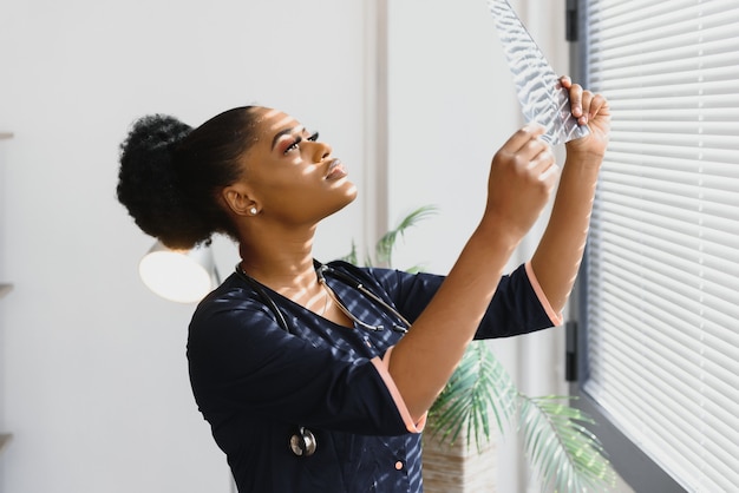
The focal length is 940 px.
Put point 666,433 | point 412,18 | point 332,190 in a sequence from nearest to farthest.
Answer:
point 332,190
point 666,433
point 412,18

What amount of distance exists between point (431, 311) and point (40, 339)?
203 cm

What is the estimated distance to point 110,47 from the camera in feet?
8.69

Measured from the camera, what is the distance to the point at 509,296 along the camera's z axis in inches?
50.0

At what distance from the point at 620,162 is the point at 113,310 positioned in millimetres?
1472

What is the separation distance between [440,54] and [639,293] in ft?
3.12

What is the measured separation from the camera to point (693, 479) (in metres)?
1.77

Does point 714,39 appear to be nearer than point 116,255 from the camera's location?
Yes

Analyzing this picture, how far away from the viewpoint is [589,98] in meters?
1.14

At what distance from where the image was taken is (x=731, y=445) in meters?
1.59

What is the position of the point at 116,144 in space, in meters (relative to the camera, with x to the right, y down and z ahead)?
(-0.72, -0.29, 2.68)

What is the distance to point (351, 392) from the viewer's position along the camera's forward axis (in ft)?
3.10

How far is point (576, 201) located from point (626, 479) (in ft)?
3.63

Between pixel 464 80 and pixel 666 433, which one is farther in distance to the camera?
pixel 464 80

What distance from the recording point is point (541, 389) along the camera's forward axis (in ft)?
8.76

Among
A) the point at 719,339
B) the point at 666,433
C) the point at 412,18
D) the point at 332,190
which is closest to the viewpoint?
the point at 332,190

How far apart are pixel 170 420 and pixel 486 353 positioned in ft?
3.44

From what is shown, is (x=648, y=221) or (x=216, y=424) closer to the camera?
(x=216, y=424)

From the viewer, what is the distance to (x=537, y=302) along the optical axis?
4.07 ft

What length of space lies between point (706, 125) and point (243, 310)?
97 centimetres

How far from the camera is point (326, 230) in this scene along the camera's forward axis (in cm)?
278

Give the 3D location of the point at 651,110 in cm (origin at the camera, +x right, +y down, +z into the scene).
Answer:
(58, -28, 194)

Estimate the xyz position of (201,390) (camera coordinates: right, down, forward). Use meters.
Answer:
(-0.20, 0.17, 1.11)
